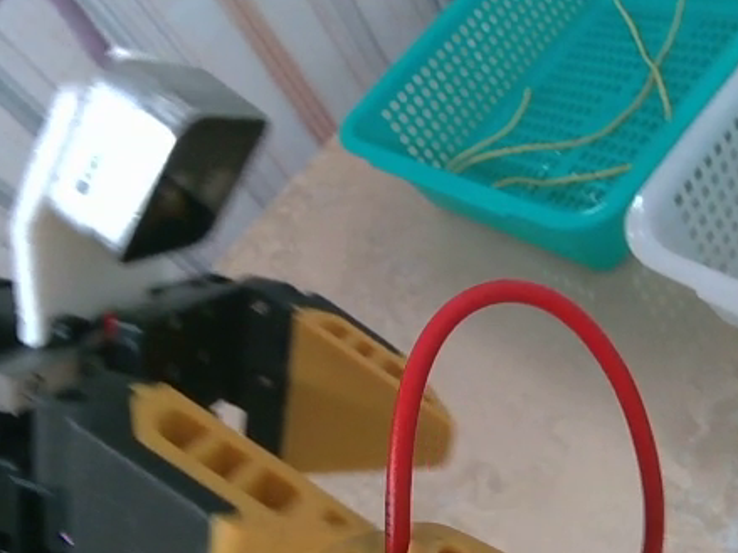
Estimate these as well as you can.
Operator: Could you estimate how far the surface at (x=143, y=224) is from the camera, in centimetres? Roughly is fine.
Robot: Approx. 15 centimetres.
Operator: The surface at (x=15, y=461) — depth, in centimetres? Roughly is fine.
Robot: Approx. 15 centimetres.
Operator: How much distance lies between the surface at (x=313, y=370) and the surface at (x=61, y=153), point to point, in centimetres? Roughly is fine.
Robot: Approx. 10 centimetres.
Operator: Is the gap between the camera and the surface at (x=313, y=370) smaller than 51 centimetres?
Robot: Yep.
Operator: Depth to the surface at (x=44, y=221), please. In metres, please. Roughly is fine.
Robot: Approx. 0.16 metres.
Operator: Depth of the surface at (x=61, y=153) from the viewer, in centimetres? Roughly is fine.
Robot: Approx. 15 centimetres.
